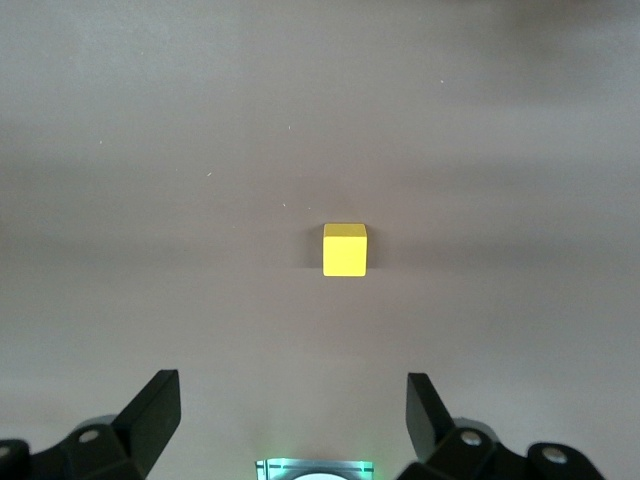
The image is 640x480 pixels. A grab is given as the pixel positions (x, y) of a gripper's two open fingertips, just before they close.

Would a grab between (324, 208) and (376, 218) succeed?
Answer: No

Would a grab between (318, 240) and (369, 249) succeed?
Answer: Yes

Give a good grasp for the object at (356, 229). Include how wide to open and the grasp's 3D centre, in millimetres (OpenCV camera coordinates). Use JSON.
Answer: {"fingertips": [[316, 246], [373, 247]], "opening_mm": 68, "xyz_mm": [27, 6, 467]}

